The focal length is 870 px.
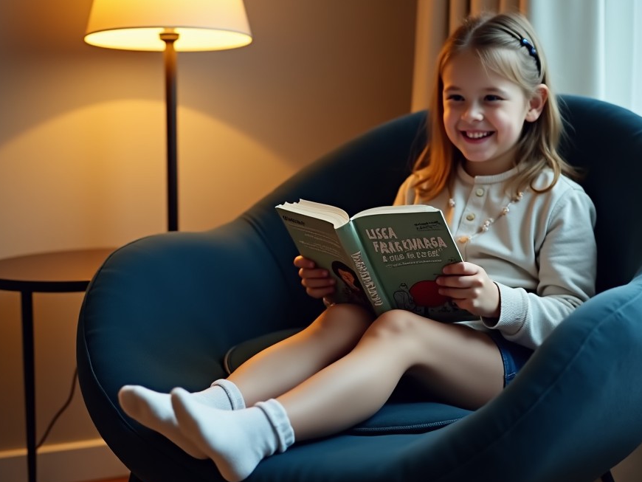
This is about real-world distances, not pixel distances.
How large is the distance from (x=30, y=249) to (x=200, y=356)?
0.84m

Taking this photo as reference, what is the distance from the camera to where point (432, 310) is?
1305 mm

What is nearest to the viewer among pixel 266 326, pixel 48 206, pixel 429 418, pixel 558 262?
pixel 429 418

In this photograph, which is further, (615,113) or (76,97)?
(76,97)

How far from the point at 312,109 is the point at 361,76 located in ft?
0.57

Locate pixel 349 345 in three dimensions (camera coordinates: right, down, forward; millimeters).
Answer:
(43, 160, 1337)

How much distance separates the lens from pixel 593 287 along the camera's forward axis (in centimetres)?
137

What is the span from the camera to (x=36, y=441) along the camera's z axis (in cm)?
208

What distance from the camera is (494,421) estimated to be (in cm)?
95

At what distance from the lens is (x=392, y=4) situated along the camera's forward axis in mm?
2394

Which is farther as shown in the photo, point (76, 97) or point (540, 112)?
point (76, 97)

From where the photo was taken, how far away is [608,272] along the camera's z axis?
4.72ft

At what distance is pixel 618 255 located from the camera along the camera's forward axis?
1.41 m

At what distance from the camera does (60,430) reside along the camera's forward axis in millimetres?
2127

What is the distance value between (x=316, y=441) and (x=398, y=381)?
0.71 feet

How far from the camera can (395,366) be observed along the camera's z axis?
1196 millimetres

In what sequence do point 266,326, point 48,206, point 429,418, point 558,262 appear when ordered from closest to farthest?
1. point 429,418
2. point 558,262
3. point 266,326
4. point 48,206

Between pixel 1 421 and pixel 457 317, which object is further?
pixel 1 421

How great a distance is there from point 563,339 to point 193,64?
1434 millimetres

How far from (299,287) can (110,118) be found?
722 millimetres

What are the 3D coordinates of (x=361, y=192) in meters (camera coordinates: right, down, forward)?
(0.08, -0.10, 1.75)

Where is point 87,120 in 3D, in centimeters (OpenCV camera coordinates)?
(-55, -28, 207)

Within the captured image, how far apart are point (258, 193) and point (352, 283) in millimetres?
969
